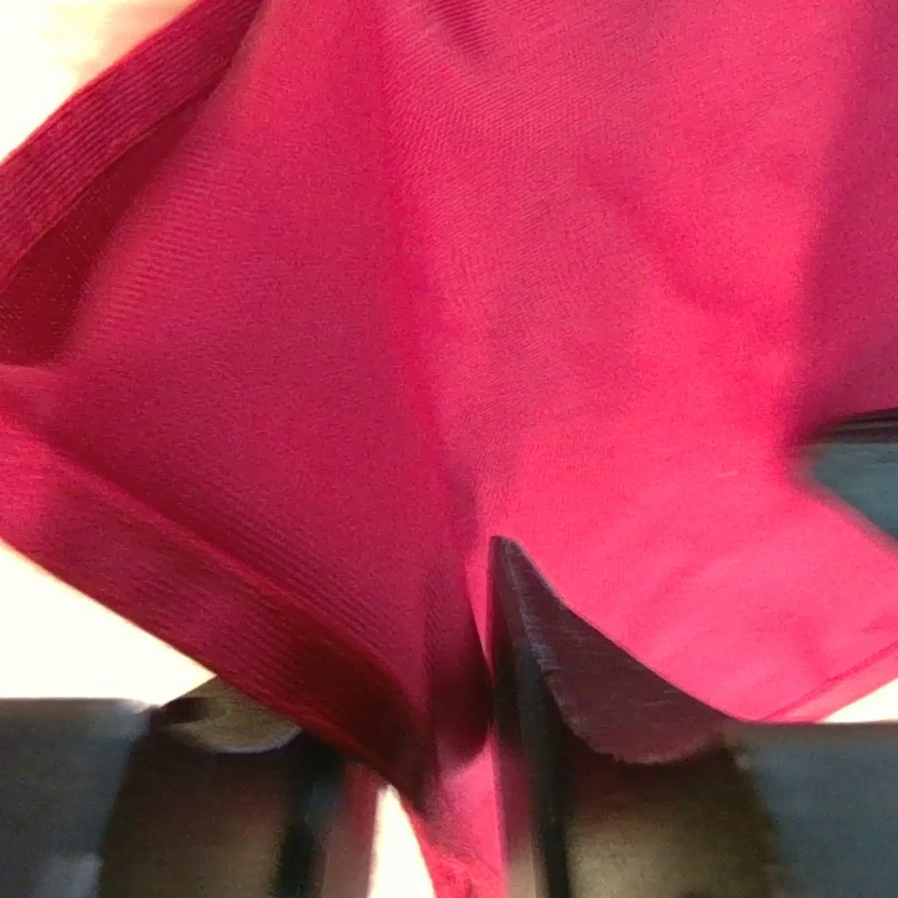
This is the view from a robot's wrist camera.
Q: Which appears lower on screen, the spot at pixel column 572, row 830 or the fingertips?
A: the spot at pixel column 572, row 830
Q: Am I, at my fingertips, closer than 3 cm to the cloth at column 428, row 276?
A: no
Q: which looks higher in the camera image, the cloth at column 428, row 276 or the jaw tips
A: the cloth at column 428, row 276
